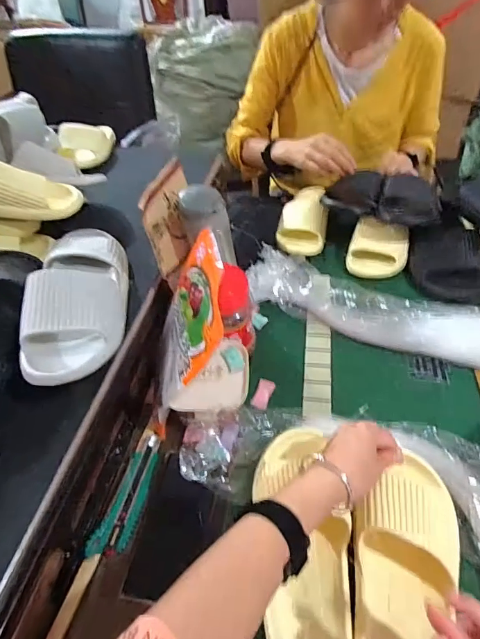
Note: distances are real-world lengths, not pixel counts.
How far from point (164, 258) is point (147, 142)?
88.6cm

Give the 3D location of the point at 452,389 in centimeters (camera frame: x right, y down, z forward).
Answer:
(29.7, 9.8, 57.9)

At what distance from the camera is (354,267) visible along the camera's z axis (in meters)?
0.774

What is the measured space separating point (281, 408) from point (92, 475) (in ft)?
0.831

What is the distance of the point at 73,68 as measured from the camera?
4.132 feet

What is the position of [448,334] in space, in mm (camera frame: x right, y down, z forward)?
(308, 22, 613)

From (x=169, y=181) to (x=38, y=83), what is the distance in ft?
3.562

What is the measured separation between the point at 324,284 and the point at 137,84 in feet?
3.256

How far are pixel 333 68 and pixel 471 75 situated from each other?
108.3cm

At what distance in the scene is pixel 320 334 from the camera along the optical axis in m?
0.672

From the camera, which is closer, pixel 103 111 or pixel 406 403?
pixel 406 403

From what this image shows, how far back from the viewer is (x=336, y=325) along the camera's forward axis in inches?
25.75

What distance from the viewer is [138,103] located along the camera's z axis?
4.234 ft

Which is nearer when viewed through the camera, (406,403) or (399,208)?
(406,403)

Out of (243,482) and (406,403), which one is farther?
(406,403)

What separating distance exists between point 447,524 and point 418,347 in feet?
0.848

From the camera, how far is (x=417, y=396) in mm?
577

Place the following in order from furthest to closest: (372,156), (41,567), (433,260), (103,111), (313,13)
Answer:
(103,111), (372,156), (313,13), (433,260), (41,567)

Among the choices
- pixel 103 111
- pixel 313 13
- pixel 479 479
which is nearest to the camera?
pixel 479 479

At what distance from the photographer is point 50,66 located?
1308mm

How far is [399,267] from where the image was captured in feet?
2.481

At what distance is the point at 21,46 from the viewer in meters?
1.332

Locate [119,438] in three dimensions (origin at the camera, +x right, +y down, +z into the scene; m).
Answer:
(-0.170, 0.168, 0.585)
